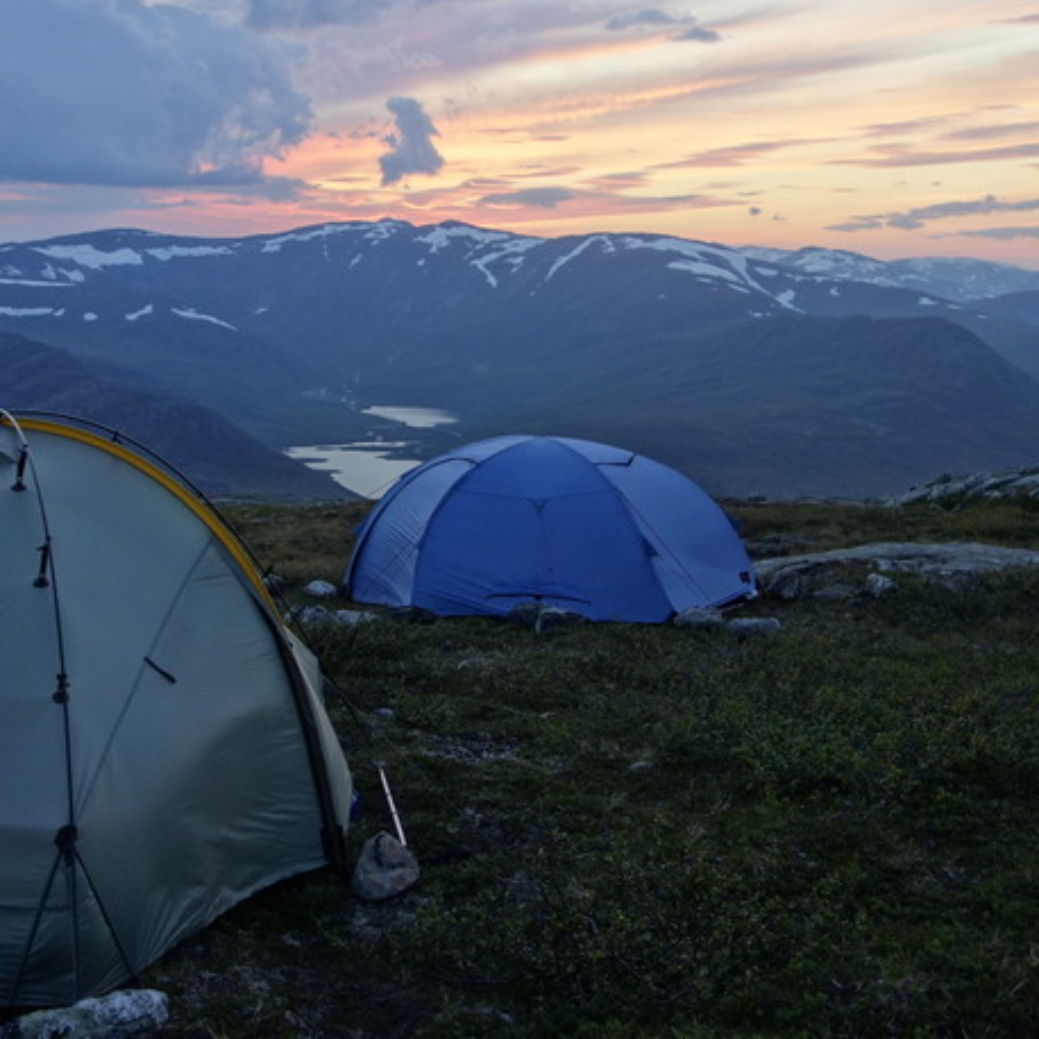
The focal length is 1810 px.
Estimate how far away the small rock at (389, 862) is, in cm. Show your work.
Edge pixels: (384, 830), (384, 901)
Real size ~ 15.8 cm
Apparent size = 901 - 830 = 71 px
Depth = focal length * real size / apparent size = 1810 * 15.8 / 71 = 402.8 cm
